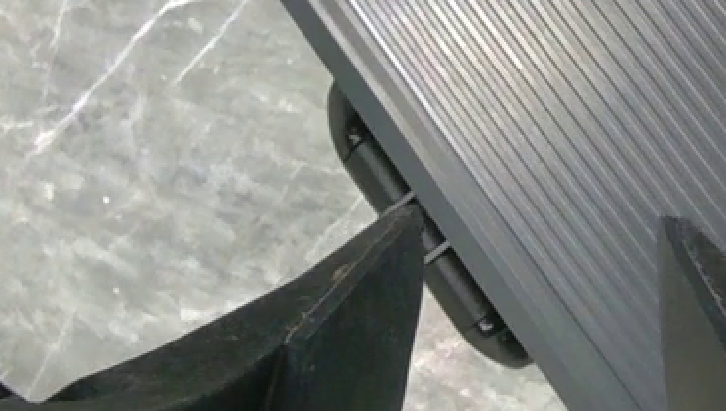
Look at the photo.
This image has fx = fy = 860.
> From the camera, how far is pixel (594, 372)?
The picture puts pixel (594, 372) at a depth of 25.1 cm.
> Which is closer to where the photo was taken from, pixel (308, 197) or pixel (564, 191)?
When pixel (308, 197) and pixel (564, 191) are compared by distance to the camera, the closer is pixel (564, 191).
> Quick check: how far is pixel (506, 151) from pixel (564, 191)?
The 3D distance between pixel (506, 151) and pixel (564, 191) comes to 2.1 cm.
